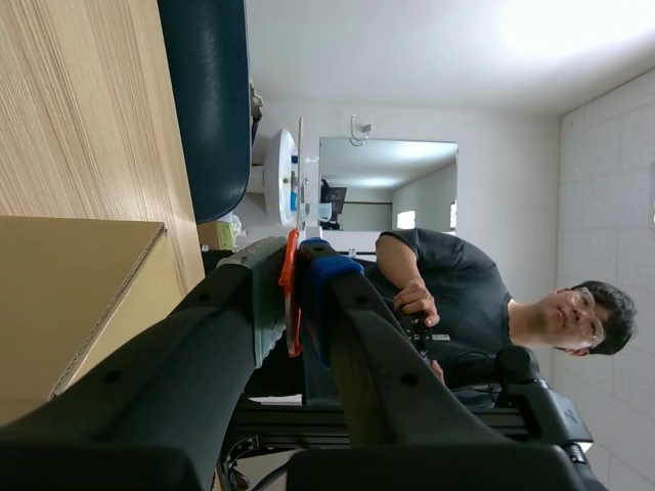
Let me know the depth of the spot at (182, 375). Reply in plain English.
Answer:
Depth: 7.0cm.
How far off is the person at (460, 298) from whoever took this picture? Reply in plain English.
Answer:
Depth: 107.9cm.
Say the depth of the spot at (555, 147). Reply in plain English.
Answer:
Depth: 286.0cm.
